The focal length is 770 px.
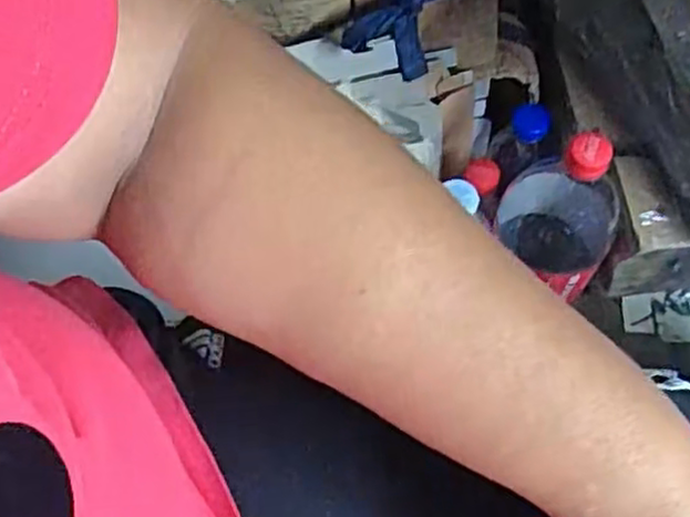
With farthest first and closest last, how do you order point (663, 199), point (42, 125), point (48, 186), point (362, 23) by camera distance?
point (663, 199)
point (362, 23)
point (48, 186)
point (42, 125)

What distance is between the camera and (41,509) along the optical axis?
0.528ft

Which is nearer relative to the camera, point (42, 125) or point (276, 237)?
point (42, 125)

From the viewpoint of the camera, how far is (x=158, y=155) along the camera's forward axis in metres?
0.219

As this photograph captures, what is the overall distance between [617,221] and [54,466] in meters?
0.513

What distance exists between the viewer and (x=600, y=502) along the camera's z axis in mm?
214

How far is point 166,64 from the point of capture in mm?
212

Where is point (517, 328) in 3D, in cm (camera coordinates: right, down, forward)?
(4.8, 1.9, 21.5)

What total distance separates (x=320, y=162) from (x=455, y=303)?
5.4cm

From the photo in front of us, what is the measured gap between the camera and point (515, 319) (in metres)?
0.216

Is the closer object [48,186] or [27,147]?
[27,147]

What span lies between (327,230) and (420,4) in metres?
0.386

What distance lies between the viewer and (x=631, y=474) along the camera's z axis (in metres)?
0.212

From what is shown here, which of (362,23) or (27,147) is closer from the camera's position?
(27,147)

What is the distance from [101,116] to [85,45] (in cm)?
1.8

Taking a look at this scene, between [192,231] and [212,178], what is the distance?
0.017 metres

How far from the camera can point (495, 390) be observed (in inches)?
8.44

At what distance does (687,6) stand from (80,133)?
1.087 ft

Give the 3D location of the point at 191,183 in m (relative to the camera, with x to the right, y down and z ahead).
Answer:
(-0.043, -0.021, 0.218)

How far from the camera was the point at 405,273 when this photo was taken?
8.39 inches

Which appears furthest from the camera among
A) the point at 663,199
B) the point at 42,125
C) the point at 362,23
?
the point at 663,199

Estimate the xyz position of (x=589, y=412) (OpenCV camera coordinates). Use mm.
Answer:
(67, 42, 213)

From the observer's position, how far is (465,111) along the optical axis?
2.191 ft
